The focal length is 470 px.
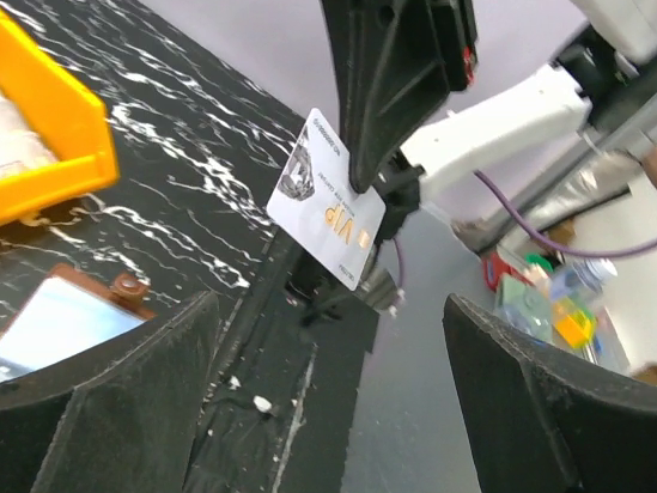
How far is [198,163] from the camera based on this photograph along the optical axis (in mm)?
532

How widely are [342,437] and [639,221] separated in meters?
3.21

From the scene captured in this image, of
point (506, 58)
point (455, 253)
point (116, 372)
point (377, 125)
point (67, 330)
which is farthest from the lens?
point (455, 253)

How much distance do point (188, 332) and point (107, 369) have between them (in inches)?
1.37

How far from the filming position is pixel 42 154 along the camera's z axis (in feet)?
1.31

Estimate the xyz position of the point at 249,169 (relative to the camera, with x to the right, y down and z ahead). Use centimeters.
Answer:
(-9.7, -9.5, 58.1)

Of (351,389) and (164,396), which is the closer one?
(164,396)

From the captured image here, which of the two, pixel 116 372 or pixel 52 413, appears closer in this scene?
pixel 52 413

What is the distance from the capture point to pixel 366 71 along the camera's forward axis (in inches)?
8.67

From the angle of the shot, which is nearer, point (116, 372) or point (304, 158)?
point (116, 372)

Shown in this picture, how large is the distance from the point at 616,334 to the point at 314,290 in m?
2.81

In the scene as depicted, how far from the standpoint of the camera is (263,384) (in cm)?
40.1

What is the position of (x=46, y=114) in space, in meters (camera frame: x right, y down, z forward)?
(-0.239, -0.112, 0.396)

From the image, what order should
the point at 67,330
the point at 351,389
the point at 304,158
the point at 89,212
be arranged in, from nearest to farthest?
the point at 304,158 < the point at 67,330 < the point at 89,212 < the point at 351,389

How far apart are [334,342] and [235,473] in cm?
16.9

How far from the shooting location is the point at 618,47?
0.43 metres

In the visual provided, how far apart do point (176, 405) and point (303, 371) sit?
13.07 inches

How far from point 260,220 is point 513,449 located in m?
0.46

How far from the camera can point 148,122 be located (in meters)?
0.53

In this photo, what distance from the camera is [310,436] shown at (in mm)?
389

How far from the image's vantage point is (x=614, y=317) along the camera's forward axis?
9.081 ft

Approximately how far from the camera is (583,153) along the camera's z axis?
693mm

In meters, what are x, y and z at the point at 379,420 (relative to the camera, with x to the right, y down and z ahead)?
(0.049, 0.166, 0.445)
